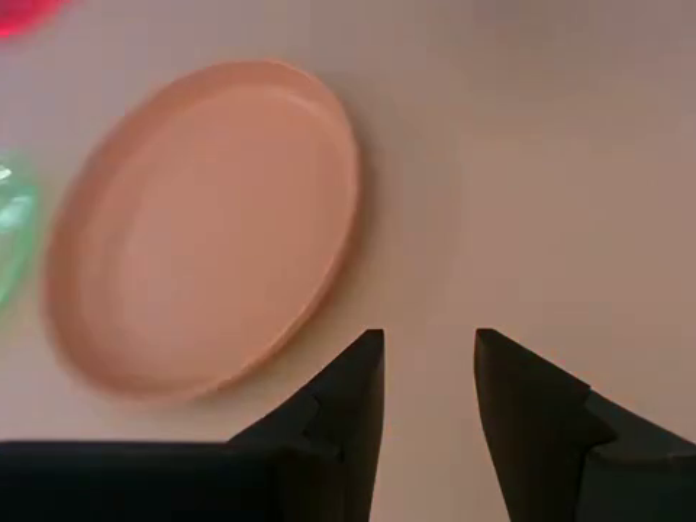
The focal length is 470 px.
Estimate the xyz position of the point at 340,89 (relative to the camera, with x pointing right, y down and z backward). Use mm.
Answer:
(-4, -94, -260)

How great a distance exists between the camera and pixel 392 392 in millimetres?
188

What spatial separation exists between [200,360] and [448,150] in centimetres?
15.5

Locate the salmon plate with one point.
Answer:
(206,218)

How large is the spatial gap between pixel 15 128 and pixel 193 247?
9.28 inches

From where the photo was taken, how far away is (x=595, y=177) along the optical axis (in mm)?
184

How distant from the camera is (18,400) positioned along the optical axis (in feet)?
0.896

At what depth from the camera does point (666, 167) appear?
174 mm

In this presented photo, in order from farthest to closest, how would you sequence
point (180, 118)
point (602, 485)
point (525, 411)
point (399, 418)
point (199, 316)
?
1. point (180, 118)
2. point (199, 316)
3. point (399, 418)
4. point (525, 411)
5. point (602, 485)

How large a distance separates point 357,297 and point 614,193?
114 mm

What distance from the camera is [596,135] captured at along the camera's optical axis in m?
0.190

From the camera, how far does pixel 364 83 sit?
0.831 feet

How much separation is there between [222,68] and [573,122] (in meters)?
0.197

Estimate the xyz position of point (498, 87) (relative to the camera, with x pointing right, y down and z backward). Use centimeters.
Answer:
(7.2, -8.2, -21.9)

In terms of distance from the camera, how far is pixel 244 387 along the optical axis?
0.216 metres

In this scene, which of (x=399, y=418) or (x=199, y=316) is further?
(x=199, y=316)

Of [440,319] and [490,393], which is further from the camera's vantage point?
[440,319]

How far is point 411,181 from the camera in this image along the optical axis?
219 millimetres
